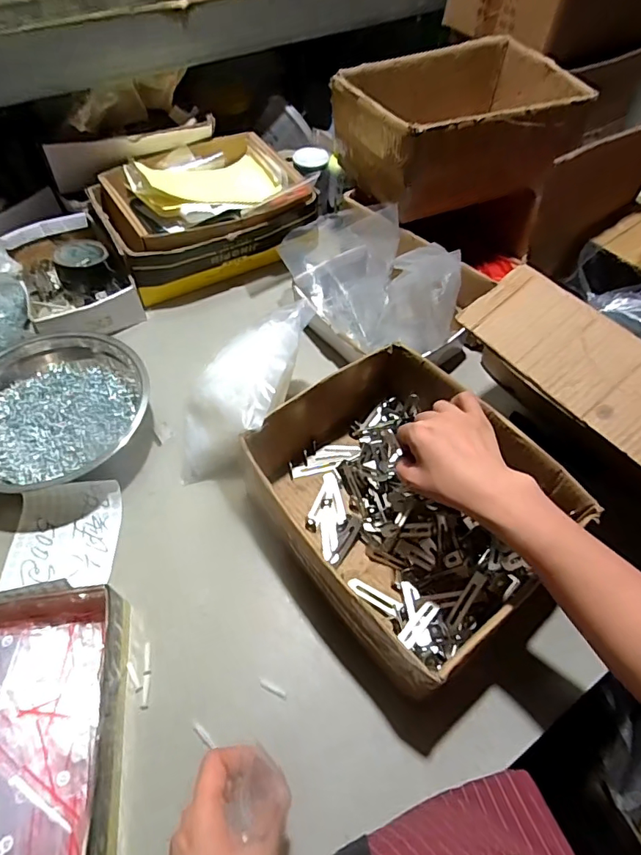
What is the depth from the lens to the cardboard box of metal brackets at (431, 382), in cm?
55.9
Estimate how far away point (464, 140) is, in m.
0.722
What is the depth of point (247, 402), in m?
0.561
